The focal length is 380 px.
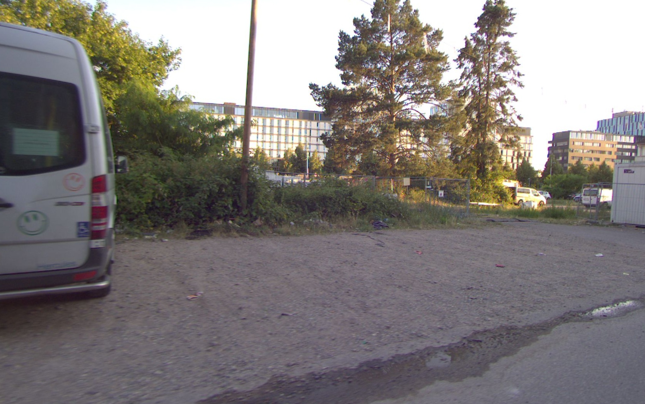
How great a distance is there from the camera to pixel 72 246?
3.40 m

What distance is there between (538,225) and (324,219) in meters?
9.05

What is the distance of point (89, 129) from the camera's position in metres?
3.47

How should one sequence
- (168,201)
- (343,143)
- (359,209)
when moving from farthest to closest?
(343,143), (359,209), (168,201)

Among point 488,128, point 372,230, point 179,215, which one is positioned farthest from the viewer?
point 488,128

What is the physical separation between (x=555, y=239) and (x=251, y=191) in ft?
28.9

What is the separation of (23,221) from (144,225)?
5890 mm

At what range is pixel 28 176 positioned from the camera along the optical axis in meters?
3.23

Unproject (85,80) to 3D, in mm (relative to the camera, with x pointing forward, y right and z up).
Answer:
(3458, -2161, 1061)

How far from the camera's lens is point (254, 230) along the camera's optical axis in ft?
31.2

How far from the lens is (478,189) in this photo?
31.5 metres

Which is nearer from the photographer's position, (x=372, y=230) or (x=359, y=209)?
(x=372, y=230)

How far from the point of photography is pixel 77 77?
134 inches

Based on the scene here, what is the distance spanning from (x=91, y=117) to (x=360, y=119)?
28.7 metres

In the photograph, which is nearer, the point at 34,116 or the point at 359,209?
the point at 34,116

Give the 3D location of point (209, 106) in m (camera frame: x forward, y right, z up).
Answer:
(19.25, -5.72, 4.63)

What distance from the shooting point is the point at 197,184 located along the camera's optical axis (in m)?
9.59

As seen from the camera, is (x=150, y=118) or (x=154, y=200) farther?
(x=150, y=118)

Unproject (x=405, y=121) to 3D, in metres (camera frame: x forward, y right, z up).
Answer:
(28.51, 6.20, 5.83)

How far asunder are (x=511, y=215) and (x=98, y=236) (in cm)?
1968

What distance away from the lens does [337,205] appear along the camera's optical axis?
1297 cm

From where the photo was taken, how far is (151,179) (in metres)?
9.08

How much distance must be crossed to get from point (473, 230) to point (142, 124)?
562 inches
